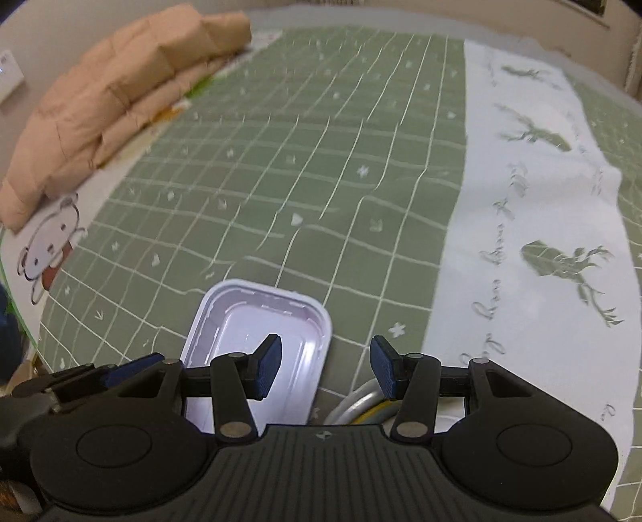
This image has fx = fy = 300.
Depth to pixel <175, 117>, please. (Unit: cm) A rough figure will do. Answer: about 50 centimetres
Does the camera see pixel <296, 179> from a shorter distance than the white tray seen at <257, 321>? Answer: no
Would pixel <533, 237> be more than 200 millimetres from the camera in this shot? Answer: yes
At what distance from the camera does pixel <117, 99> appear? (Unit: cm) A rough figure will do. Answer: about 43 centimetres
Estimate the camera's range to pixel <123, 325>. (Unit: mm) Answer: about 288 millimetres
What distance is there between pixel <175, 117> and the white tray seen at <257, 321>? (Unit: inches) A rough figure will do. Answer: about 19 inches
